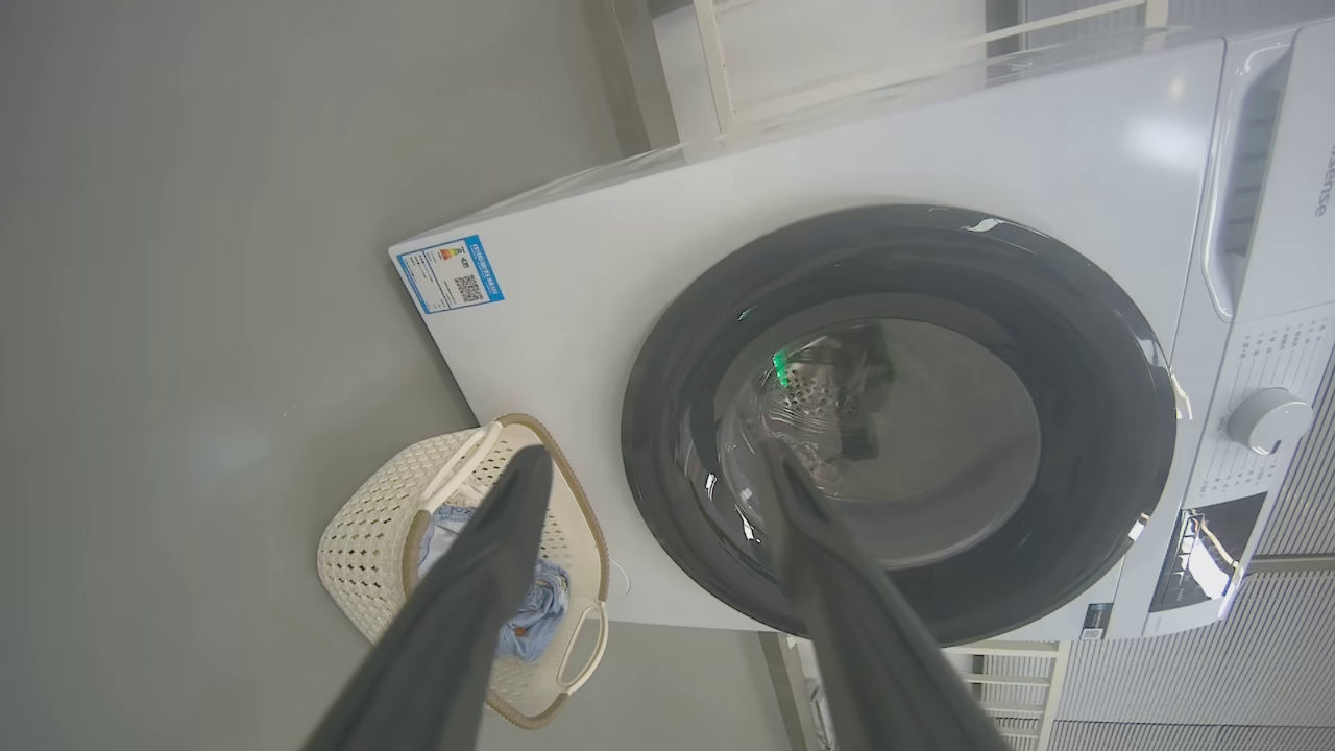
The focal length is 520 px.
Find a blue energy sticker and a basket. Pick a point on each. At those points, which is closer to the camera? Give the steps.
Blue energy sticker: pixel (446, 269), depth ≈ 50.2 cm
Basket: pixel (442, 470), depth ≈ 41.6 cm
Compare the depths: 41.6 < 50.2
Closer: basket
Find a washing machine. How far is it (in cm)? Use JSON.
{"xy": [980, 288], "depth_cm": 38.1}
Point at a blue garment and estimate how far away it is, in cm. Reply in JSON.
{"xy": [530, 629], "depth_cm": 53.3}
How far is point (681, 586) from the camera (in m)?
0.667
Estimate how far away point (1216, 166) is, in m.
0.322
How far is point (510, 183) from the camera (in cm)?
74.6
